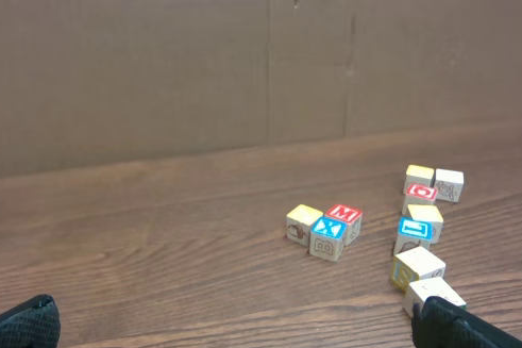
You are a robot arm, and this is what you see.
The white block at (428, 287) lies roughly 24.7 centimeters from the fingertips.
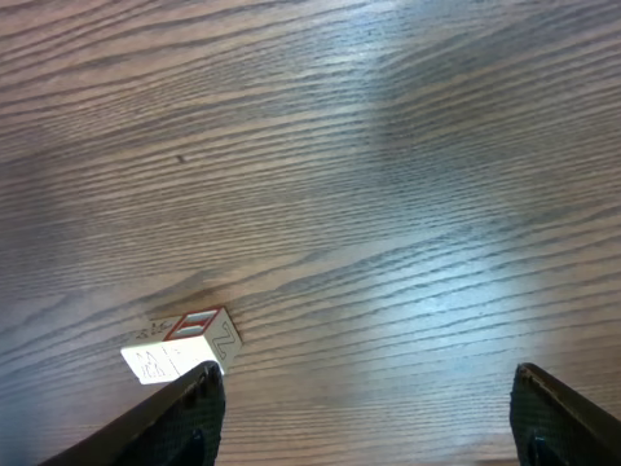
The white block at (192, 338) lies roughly 17.9 centimeters from the fingertips.
